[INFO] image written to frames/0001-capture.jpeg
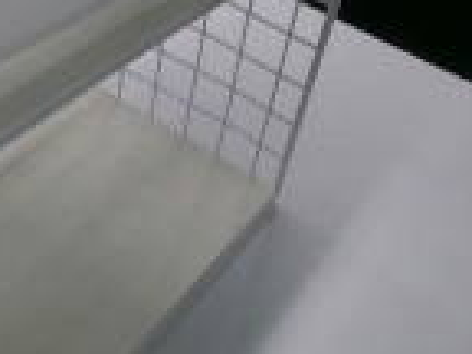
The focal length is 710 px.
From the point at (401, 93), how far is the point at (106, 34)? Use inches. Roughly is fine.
16 inches

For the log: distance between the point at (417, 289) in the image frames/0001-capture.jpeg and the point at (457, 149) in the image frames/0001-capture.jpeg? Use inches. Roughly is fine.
6 inches

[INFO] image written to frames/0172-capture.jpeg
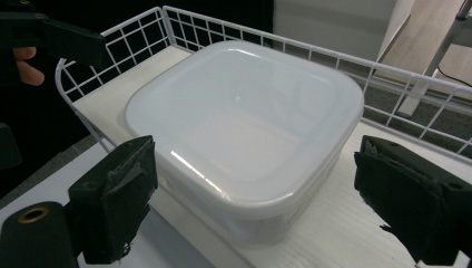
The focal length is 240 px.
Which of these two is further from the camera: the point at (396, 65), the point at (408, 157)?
the point at (396, 65)

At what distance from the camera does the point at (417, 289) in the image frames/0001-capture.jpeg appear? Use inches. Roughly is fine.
16 inches

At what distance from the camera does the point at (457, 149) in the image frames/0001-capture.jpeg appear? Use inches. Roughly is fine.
20 inches

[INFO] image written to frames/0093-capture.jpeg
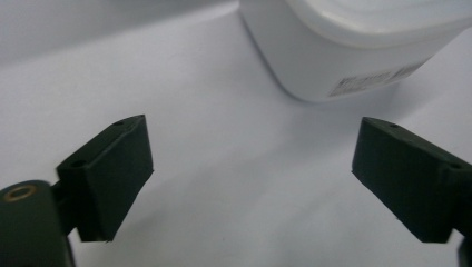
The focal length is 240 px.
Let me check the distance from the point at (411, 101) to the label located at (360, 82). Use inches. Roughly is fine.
2 inches

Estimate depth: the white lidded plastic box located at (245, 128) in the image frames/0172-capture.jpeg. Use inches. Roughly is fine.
5 inches

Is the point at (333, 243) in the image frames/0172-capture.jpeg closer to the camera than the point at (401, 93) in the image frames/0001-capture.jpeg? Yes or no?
yes

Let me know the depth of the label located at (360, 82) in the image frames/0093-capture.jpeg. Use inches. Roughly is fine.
6 inches

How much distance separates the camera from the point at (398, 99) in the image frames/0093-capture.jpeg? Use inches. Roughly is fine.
7 inches

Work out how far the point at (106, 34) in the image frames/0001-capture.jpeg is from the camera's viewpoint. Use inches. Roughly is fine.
7 inches

